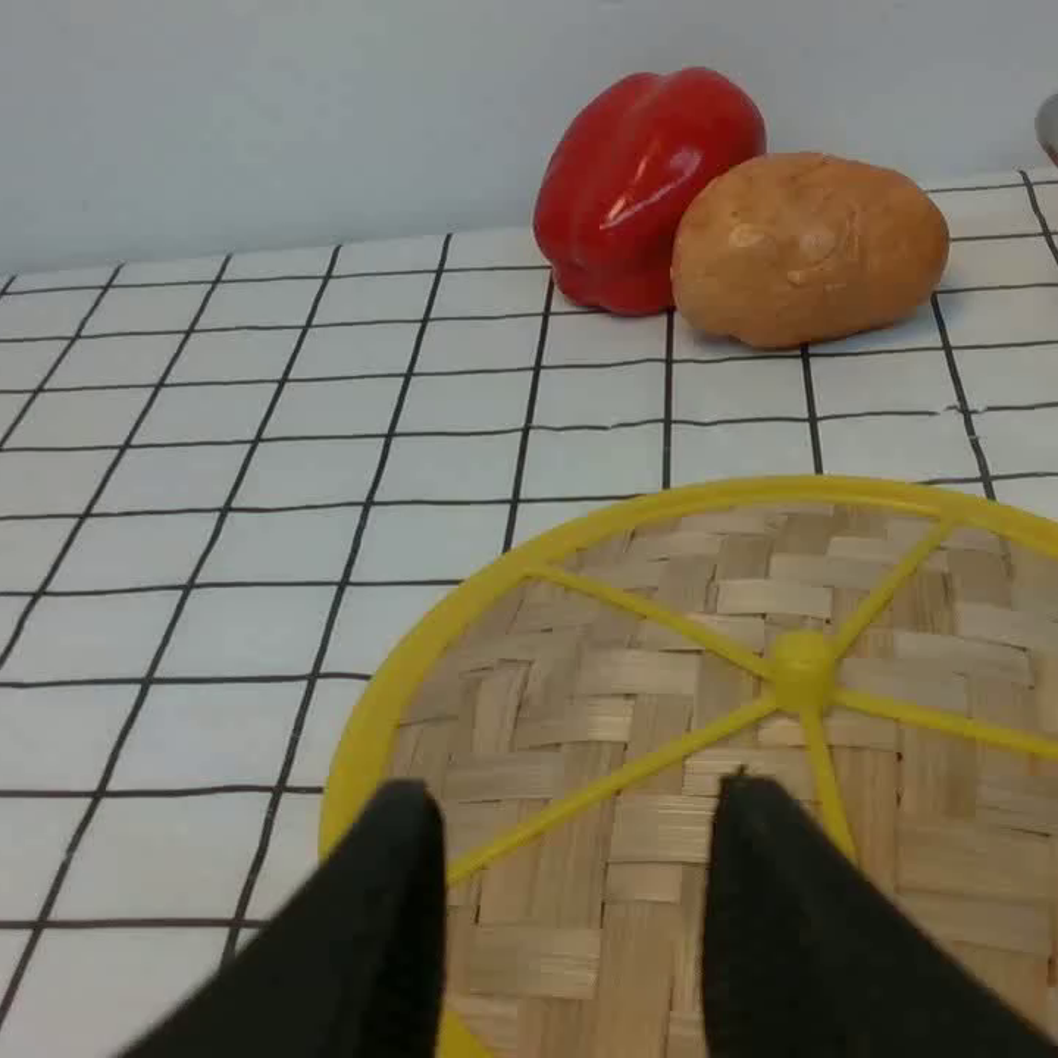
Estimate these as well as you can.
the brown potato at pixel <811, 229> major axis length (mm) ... 89
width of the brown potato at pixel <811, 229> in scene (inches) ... 2.4
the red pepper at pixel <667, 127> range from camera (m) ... 0.456
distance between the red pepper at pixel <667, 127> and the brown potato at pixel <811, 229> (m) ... 0.070
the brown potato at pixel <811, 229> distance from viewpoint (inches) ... 16.6
